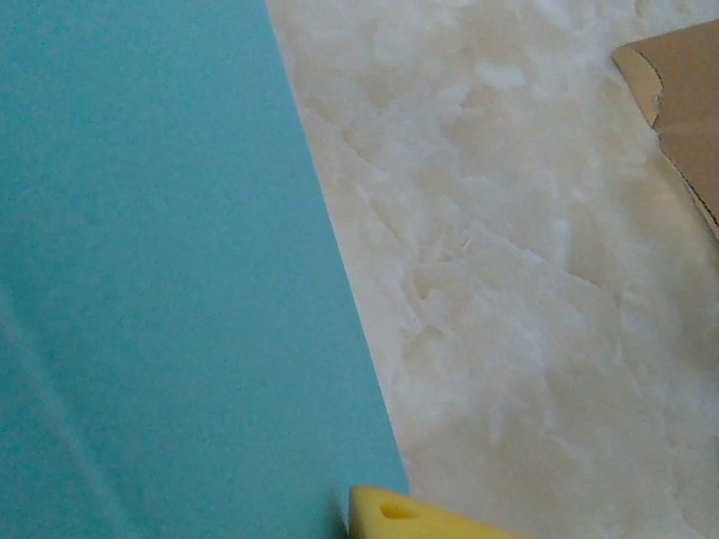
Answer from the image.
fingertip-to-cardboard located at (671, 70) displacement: 20 centimetres to the right, 7 centimetres up and 23 centimetres forward
